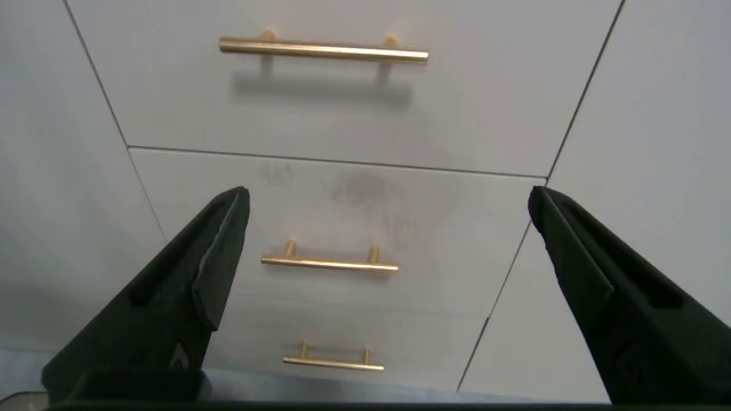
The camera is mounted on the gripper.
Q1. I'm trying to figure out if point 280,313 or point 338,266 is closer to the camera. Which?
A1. Point 280,313 and point 338,266 differ in depth, and the closer of them is point 338,266.

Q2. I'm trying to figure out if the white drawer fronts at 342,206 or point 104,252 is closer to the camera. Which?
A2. The white drawer fronts at 342,206 and point 104,252 differ in depth, and the closer of them is the white drawer fronts at 342,206.

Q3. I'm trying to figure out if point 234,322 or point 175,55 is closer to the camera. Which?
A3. Point 234,322 and point 175,55 differ in depth, and the closer of them is point 175,55.

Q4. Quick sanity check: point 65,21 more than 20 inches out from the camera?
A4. No.

